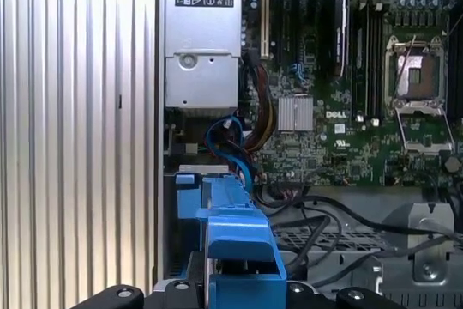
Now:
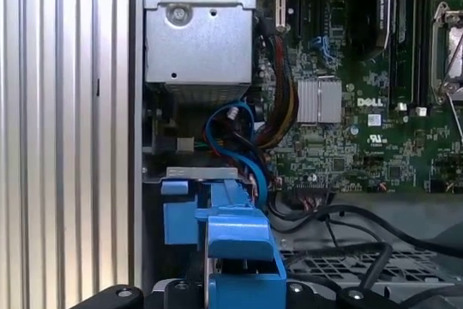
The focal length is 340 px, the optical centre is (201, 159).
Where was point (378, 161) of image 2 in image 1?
[342, 161]
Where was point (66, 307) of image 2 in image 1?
[94, 278]
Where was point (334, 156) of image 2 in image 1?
[308, 157]
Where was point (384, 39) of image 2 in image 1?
[340, 69]
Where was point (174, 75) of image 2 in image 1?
[185, 102]
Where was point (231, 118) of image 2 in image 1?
[226, 128]
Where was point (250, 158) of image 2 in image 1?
[240, 159]
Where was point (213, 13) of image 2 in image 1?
[212, 60]
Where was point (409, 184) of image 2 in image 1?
[367, 179]
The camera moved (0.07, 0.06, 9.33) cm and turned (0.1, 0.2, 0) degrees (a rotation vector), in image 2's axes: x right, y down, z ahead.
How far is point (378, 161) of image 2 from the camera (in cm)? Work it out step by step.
Match in image 1: (342, 161)
Lens distortion: small
With the camera's turn undone = (342, 161) rotated by (-0.1, -0.2, 0) degrees = (341, 162)
Parallax in x = 341 - 378 = -37 px
Pixels from centre = 341 - 201 = 140 px
Depth = (focal length * move right - pixels from centre * move ahead) / parallax = (340 * 0.07 - 140 * 9.33) / (-37) = (23.8 - 1306.2) / (-37) = -1282.4 / (-37) = 34.7 cm
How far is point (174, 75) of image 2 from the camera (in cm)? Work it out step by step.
Match in image 1: (185, 102)
Lens distortion: small
With the camera's turn undone = (185, 102) rotated by (-0.1, -0.2, 0) degrees = (184, 103)
Parallax in y = 103 - 75 = 28 px
Pixels from centre = 103 - 159 = -56 px
Depth = (focal length * move down - pixels from centre * move ahead) / parallax = (340 * 0.06 - (-56) * 9.33) / 28 = (20.4 - (-522.48)) / 28 = 542.88 / 28 = 19.4 cm
